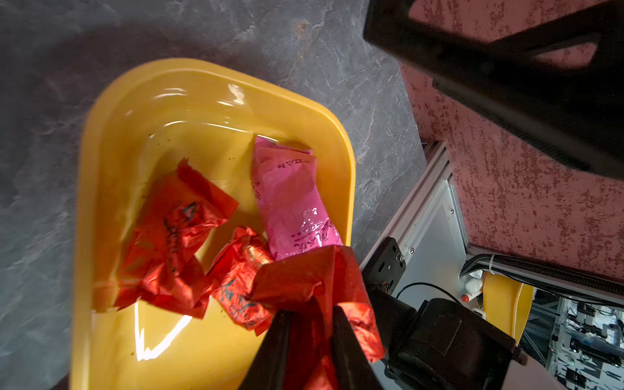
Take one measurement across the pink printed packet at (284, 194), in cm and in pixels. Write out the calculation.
Actual size ≈ 5.0 cm
Endpoints: (257, 202), (316, 185)
Apparent size = √((316 - 257)² + (202 - 185)²) = 61 px
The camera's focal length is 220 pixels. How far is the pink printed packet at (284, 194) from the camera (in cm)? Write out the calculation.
Distance = focal length × actual size / apparent size = 220 × 5.0 / 61 = 18.0 cm
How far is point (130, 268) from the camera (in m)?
0.133
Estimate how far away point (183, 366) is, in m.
0.175
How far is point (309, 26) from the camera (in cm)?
22.2
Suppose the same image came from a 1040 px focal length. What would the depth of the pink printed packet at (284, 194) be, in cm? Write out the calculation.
Distance = focal length × actual size / apparent size = 1040 × 5.0 / 61 = 85.2 cm
